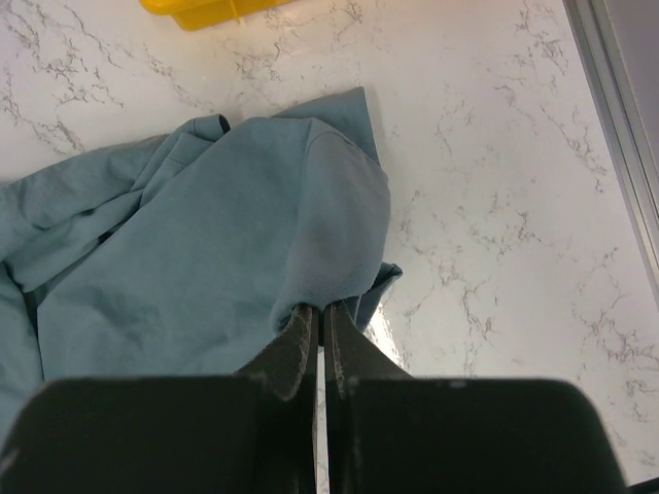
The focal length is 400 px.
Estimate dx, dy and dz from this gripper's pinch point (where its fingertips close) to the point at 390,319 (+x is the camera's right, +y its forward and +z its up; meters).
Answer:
(0.055, 0.192, -0.040)

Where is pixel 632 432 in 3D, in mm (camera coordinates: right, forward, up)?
(265, 346, -160)

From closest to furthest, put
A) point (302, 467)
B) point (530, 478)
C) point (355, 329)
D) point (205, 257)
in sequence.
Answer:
point (530, 478)
point (302, 467)
point (355, 329)
point (205, 257)

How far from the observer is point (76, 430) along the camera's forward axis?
0.032m

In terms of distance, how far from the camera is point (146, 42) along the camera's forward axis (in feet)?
1.107

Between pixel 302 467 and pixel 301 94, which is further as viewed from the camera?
pixel 301 94

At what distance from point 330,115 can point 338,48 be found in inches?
2.67

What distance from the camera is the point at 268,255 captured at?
32.0cm

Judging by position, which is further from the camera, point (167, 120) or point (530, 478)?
point (167, 120)

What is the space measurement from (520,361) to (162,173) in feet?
1.080

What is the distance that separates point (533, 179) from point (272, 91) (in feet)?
0.773

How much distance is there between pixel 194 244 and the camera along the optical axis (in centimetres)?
31.4

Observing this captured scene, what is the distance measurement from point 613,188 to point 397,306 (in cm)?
21.3

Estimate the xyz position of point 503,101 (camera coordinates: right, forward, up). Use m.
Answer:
(0.150, 0.343, 0.126)

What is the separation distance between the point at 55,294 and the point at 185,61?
219mm

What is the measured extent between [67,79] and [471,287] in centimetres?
38.5

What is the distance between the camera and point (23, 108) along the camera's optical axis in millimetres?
336

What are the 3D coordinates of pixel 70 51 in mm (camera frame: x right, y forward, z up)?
(-217, 336, 166)

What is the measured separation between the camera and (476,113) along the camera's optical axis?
34.2 cm

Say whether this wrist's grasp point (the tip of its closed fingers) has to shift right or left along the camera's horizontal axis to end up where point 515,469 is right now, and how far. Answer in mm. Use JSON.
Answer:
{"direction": "right", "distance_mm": 16}

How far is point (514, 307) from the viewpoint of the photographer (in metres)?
0.343

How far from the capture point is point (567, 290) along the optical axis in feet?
1.128

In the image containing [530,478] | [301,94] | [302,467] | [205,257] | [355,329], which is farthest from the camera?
[301,94]

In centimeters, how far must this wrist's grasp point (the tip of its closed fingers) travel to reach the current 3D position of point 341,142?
17.5

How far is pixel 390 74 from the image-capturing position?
1.119 ft

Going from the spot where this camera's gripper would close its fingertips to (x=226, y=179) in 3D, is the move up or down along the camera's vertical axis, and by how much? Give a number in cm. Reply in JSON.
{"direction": "up", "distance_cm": 7.2}

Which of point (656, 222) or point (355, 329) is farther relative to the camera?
point (656, 222)
